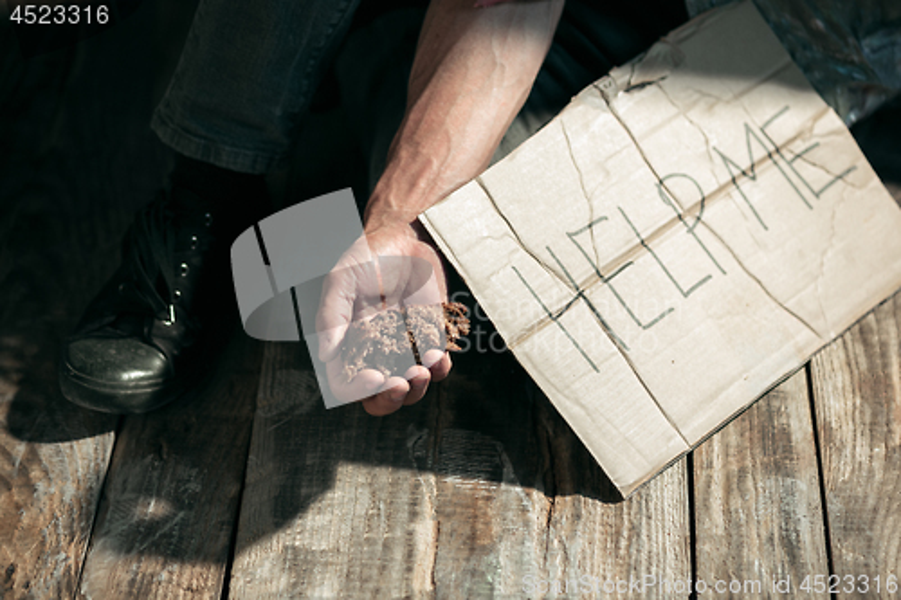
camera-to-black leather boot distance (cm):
71.6
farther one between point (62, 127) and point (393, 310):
point (62, 127)
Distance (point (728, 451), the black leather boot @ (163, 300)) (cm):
49.8
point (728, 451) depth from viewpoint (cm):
67.8
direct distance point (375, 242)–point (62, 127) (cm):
45.4
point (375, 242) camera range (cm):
61.0
